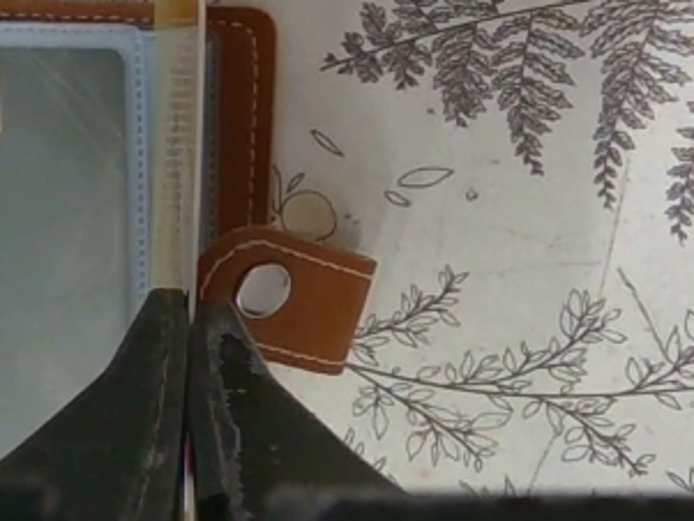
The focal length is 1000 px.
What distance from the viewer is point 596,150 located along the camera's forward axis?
0.567ft

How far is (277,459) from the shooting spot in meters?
0.09

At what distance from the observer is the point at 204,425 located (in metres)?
0.10

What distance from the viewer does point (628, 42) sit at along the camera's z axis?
0.17 metres

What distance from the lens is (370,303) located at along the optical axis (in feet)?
0.61

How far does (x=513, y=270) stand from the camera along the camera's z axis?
7.11 inches

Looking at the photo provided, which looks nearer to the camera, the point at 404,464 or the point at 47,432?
the point at 47,432

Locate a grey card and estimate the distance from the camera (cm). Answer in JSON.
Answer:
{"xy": [8, 254], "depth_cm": 18.1}

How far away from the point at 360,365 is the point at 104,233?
5.3cm

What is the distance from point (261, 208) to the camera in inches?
7.13

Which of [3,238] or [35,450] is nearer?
[35,450]

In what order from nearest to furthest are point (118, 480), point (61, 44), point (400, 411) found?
point (118, 480), point (61, 44), point (400, 411)

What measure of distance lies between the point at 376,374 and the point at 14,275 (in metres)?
0.07

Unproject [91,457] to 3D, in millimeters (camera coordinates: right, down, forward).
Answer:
(-22, 17, 85)

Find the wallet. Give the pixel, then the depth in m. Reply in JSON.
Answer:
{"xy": [247, 68], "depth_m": 0.175}

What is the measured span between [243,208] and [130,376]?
3.04 inches

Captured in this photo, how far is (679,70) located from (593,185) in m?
0.02

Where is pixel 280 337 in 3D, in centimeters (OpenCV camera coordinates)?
(-1.3, 1.4, 18.1)

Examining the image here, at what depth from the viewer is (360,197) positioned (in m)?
0.18
